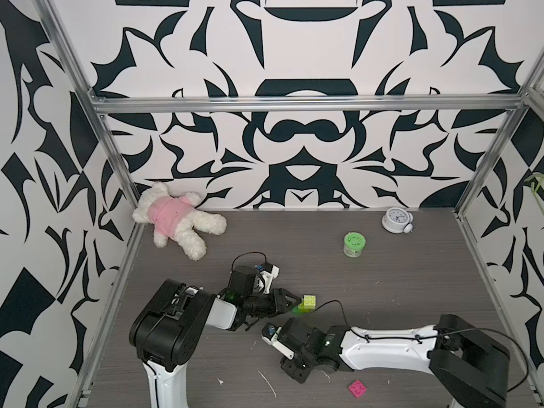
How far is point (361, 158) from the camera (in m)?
1.115
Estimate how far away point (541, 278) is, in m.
0.895
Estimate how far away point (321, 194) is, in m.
1.228
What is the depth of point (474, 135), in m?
1.051
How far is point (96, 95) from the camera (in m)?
0.932
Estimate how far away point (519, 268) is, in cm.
97.3
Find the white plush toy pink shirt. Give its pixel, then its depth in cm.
(171, 216), 108.0 cm
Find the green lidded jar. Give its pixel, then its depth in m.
(354, 242), 1.080 m
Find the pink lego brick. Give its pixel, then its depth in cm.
(357, 389), 82.1 cm
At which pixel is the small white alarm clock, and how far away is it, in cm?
(398, 220), 115.6 cm
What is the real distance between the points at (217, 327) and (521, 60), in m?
1.013
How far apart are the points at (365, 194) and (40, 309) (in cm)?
102.0
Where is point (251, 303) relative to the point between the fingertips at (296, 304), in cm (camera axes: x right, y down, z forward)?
-11.5, -2.1, -10.9
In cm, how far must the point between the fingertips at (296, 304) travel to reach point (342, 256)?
24.8
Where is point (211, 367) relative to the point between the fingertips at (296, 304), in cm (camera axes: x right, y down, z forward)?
-22.2, 14.7, -9.0
